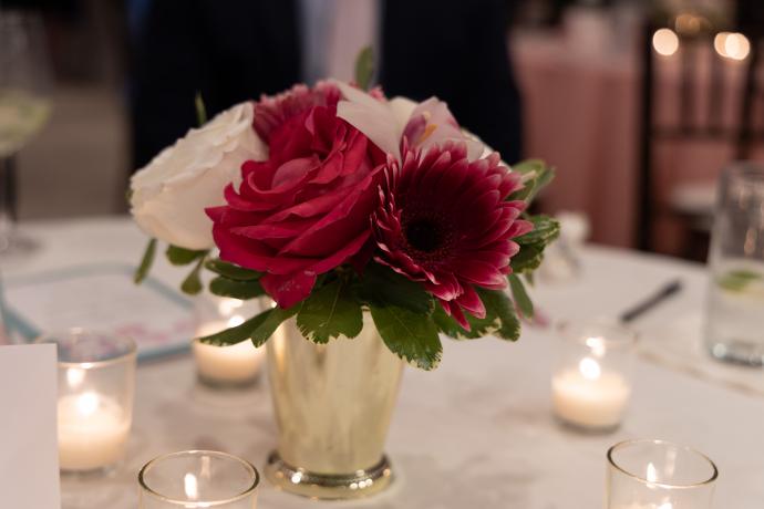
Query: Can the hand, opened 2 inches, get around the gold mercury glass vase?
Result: nope
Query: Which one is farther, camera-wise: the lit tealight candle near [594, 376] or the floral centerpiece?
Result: the lit tealight candle
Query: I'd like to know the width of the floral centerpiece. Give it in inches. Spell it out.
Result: nine inches
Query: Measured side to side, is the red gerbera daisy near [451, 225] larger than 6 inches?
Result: nope
